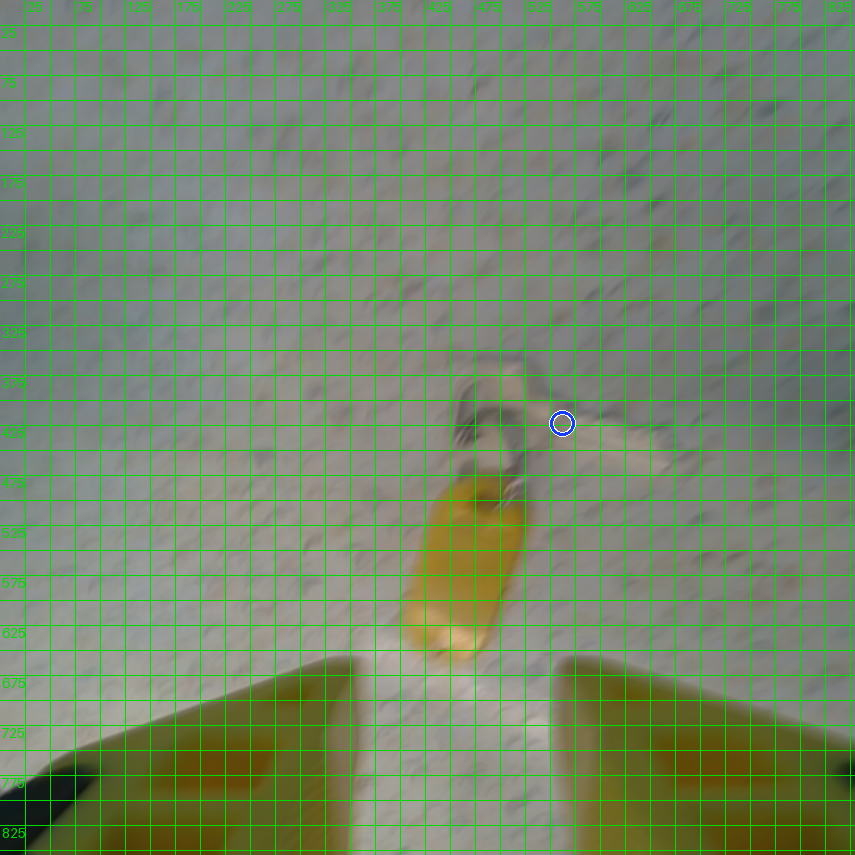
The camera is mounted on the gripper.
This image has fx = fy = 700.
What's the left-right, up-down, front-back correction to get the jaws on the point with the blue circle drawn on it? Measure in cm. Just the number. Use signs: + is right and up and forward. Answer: (2.4, 0.5, 7.4)
